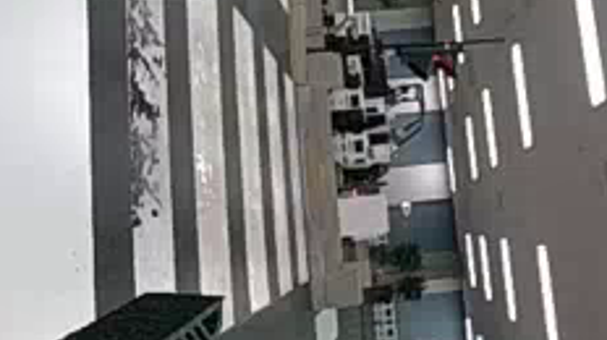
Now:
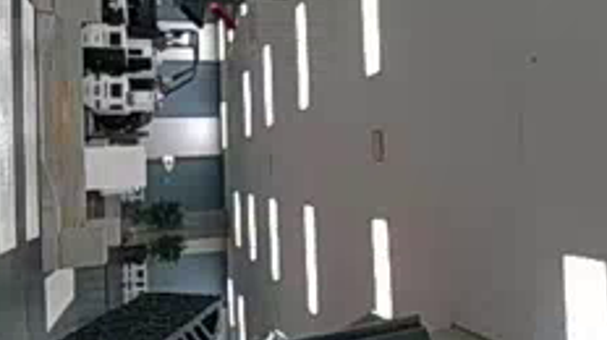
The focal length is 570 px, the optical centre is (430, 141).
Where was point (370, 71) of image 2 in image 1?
[595, 102]
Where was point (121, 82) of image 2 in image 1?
[362, 138]
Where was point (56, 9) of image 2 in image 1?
[309, 81]
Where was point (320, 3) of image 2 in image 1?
[535, 41]
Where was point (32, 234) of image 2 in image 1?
[303, 278]
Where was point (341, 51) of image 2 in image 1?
[561, 84]
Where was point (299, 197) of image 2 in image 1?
[531, 237]
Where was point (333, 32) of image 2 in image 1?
[551, 67]
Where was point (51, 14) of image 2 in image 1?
[306, 86]
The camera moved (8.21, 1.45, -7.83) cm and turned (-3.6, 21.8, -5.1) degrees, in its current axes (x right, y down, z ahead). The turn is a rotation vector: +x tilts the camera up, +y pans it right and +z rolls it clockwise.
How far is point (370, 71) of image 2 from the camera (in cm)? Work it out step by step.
In image 1: (595, 102)
Lens distortion: small
Corrected for the turn = (595, 102) rotated by (3.6, -21.8, 5.1) degrees = (378, 72)
Shift in x = 378 - 370 = 8 px, too small to triangulate
Depth by eye ~ 466.8 cm
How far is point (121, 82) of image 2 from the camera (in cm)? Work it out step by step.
In image 1: (362, 138)
Lens distortion: small
Corrected for the turn = (362, 138) rotated by (3.6, -21.8, 5.1) degrees = (121, 81)
Shift in y = 81 - 82 = -1 px, too small to triangulate
Depth by eye ~ 836.2 cm
